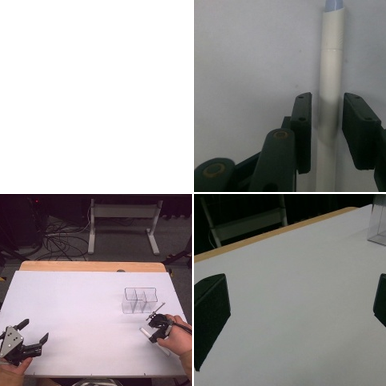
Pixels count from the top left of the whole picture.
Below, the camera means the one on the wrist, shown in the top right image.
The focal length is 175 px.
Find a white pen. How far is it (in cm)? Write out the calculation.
Pixel: (331, 72)
Edges: (320, 95), (340, 96)
Apparent size = √((340 - 320)² + (96 - 95)²) = 20 px
True size ≈ 1.0 cm
Distance = focal length × true size / apparent size = 175 × 1.0 / 20 = 8.8 cm
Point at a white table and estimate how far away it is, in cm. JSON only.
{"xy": [219, 52], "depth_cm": 11.1}
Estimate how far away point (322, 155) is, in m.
0.096
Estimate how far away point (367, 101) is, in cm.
11.3
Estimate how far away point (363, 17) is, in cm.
10.7
